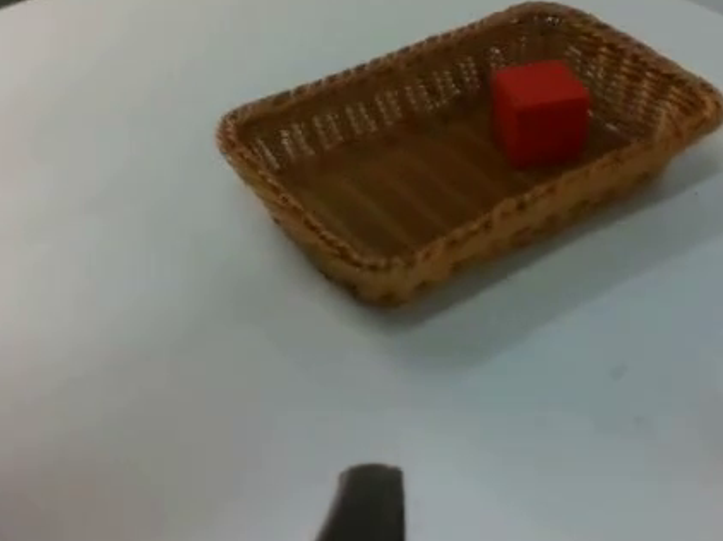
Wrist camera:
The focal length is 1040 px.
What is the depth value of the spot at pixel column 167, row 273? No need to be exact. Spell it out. Sixty-six centimetres
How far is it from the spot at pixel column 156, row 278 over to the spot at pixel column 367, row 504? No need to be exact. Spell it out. Fifty-six centimetres
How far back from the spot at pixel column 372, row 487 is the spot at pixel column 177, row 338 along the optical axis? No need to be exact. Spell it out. Fifty centimetres
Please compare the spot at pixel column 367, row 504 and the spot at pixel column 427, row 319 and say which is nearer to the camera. The spot at pixel column 367, row 504
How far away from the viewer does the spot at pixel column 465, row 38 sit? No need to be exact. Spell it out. Seventy-four centimetres
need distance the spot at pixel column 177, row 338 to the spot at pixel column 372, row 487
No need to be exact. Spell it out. Fifty-one centimetres
